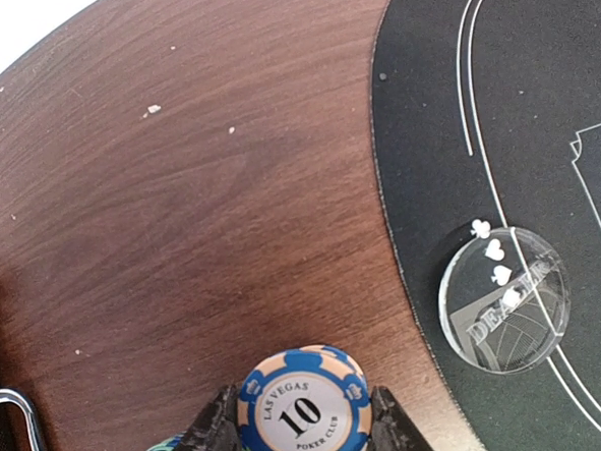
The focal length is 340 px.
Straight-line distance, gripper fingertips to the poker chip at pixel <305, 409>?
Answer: 0.6 centimetres
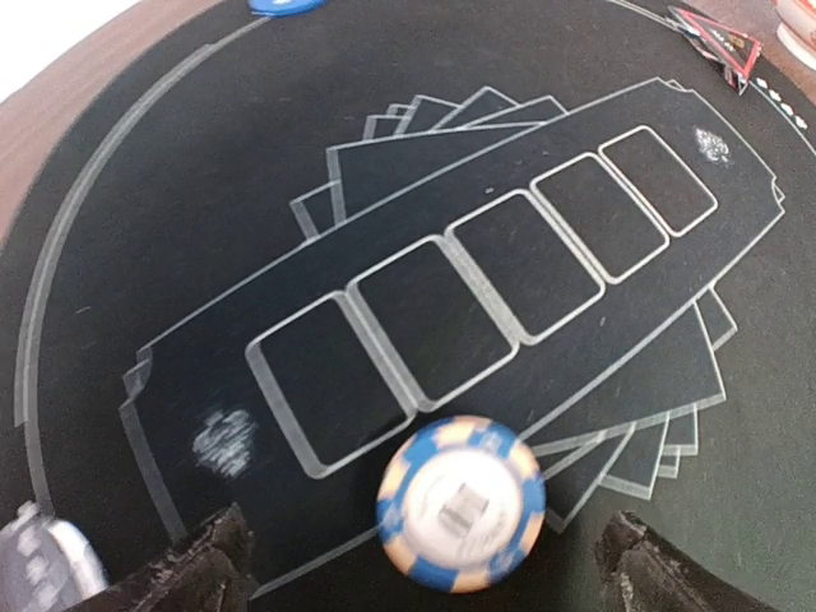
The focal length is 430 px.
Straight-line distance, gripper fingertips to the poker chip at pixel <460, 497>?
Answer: 1.4 centimetres
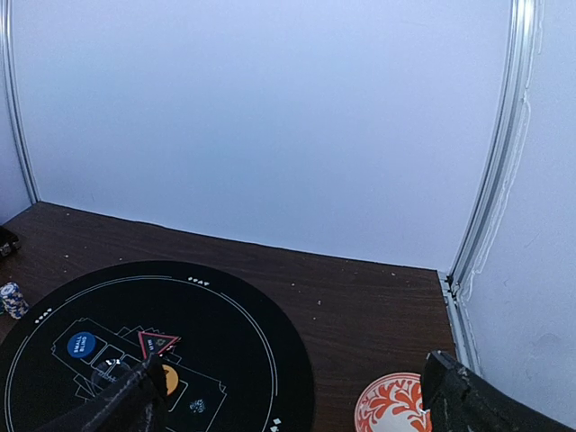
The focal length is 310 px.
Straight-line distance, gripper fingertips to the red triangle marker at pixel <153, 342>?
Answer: 35.8 centimetres
